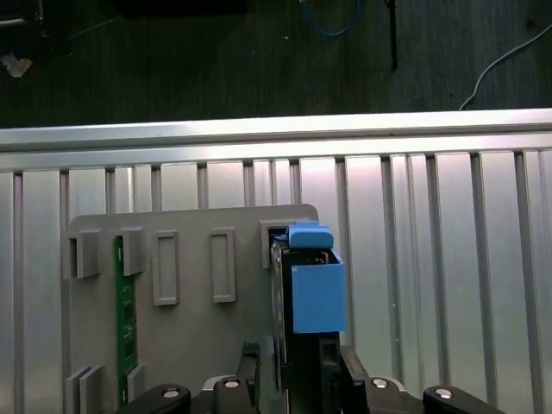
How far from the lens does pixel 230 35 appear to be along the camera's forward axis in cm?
112.1

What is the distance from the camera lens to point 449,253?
29.2 cm

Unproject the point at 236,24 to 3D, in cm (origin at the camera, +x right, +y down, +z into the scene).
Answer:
(-13.2, -61.9, 112.3)

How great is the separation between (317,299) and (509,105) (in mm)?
1330

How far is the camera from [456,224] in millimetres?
293

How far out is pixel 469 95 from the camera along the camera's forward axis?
3.731 ft

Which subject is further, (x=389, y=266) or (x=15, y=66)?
(x=15, y=66)

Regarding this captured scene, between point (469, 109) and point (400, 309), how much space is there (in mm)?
1093

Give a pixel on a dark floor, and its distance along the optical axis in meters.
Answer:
(172, 60), 1.113 meters

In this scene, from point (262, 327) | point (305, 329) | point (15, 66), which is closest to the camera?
point (305, 329)

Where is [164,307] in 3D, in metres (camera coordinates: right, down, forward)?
(-0.090, 0.078, 0.274)

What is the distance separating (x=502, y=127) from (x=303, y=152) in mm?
177

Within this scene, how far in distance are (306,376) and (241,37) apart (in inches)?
46.63

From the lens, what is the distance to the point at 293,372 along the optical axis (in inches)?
5.22

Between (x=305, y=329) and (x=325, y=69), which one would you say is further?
(x=325, y=69)

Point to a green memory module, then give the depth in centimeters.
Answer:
(126,319), 25.8 centimeters

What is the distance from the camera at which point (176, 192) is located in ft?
0.942

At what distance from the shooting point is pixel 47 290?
282 millimetres

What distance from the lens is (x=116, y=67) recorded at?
1.109 metres
